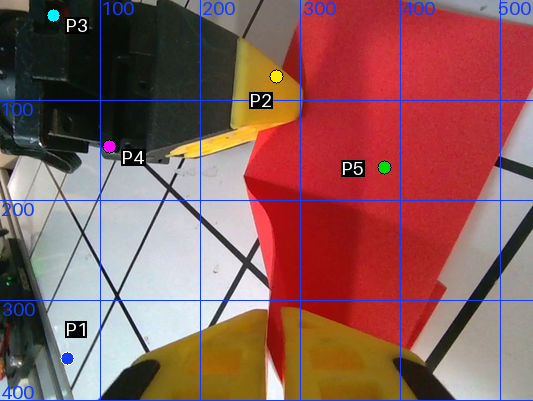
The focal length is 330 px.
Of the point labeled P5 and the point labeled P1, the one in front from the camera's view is the point labeled P5.
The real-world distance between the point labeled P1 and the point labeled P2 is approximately 310 millimetres.
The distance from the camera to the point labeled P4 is 135 millimetres.
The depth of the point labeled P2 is 139 millimetres.
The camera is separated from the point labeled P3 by 113 millimetres.
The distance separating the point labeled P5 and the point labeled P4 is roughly 117 millimetres.
